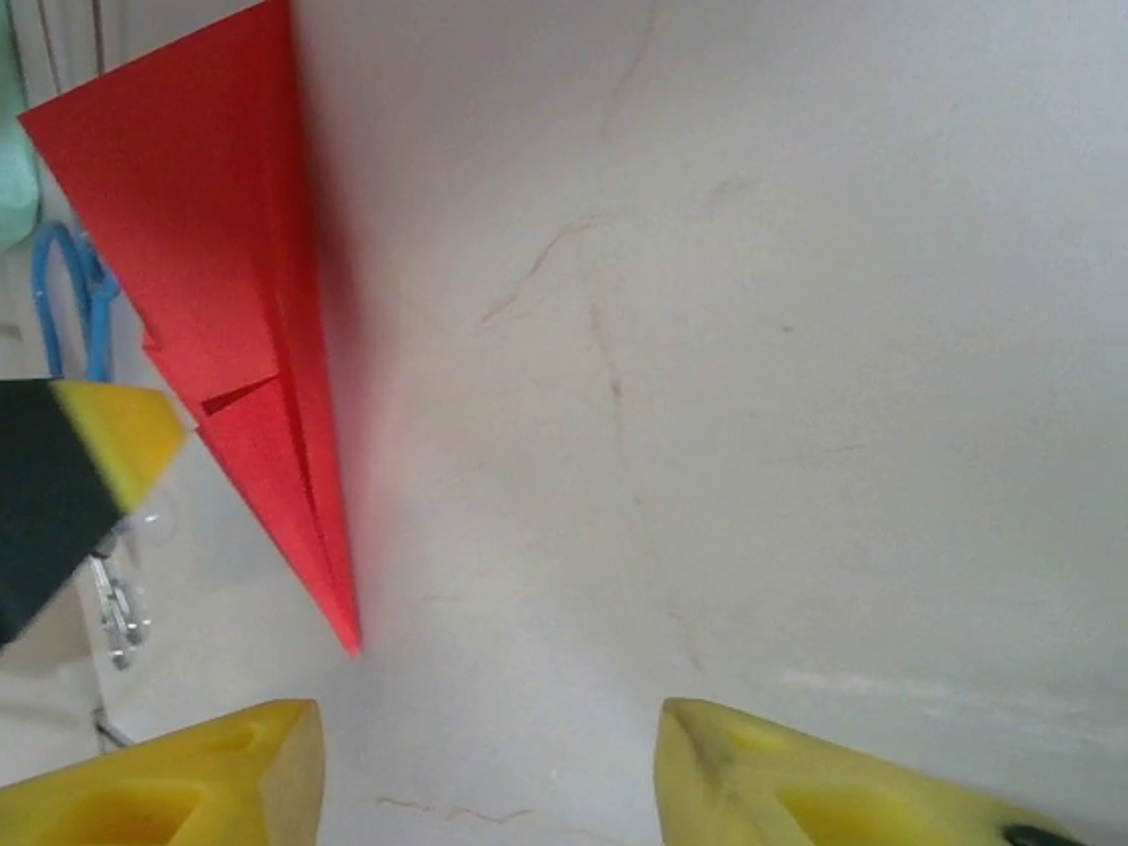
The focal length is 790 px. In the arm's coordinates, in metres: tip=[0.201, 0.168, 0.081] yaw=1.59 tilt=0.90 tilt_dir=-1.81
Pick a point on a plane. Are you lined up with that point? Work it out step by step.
Plane: pixel (222, 315)
Spot straight below the gripper: (806, 582)
Gap right in the picture ≈ -0.176 m
Gap up in the picture ≈ 0.034 m
Picture right, in the arm's axes = (cos(yaw), sin(yaw)) = (cos(1.59), sin(1.59)) = (-0.019, 1.000)
Picture up, in the arm's axes = (-sin(yaw), cos(yaw)) = (-1.000, -0.019)
Move = gap right · picture right + gap up · picture up = -0.176 · (-0.019, 1.000) + 0.034 · (-1.000, -0.019) = (-0.031, -0.177) m
New position = tip + move = (0.201, 0.168) + (-0.031, -0.177) = (0.170, -0.009) m
Distance to move = √((-0.031)² + (-0.177)²) = 0.180 m
Lined up (within 0.02 m)? 0.180 ≥ 0.02, so no
